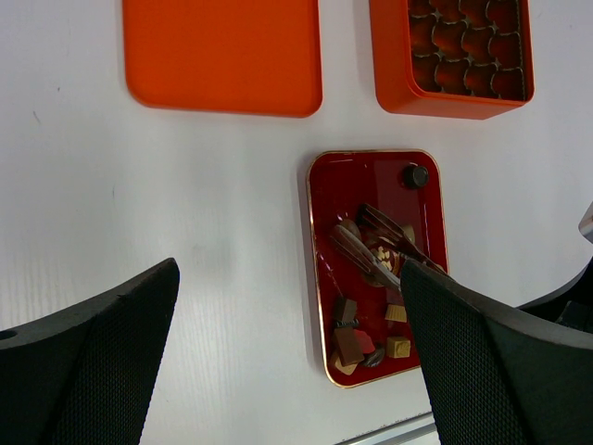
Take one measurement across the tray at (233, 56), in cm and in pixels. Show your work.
Physical span ≈ 18.8 cm
Edges: (125, 58), (320, 58)
Span in the image = 320 - 125 = 195 px
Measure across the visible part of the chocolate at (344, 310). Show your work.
Physical span ≈ 2.2 cm
Edges: (342, 321), (347, 299)
Span in the image = sqrt((347 - 342)^2 + (321 - 299)^2) = 23 px
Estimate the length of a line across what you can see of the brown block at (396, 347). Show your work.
Physical span ≈ 2.5 cm
Edges: (386, 347), (410, 347)
Span in the image = 410 - 386 = 24 px
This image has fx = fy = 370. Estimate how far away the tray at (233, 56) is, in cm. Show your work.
Depth = focal length * physical span / span in the image = 370 * 18.8 / 195 = 35.7 cm
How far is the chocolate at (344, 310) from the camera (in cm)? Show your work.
Depth = focal length * physical span / span in the image = 370 * 2.2 / 23 = 35.4 cm
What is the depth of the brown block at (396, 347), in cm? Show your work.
Depth = focal length * physical span / span in the image = 370 * 2.5 / 24 = 38.5 cm
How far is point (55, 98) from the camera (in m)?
0.292
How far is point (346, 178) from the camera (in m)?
0.389
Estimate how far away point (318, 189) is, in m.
0.375
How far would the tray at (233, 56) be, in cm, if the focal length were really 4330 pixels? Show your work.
Depth = focal length * physical span / span in the image = 4330 * 18.8 / 195 = 417.5 cm
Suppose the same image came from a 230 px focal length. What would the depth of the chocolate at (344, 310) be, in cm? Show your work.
Depth = focal length * physical span / span in the image = 230 * 2.2 / 23 = 22.0 cm
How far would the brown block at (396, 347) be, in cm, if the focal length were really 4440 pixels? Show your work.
Depth = focal length * physical span / span in the image = 4440 * 2.5 / 24 = 462.5 cm
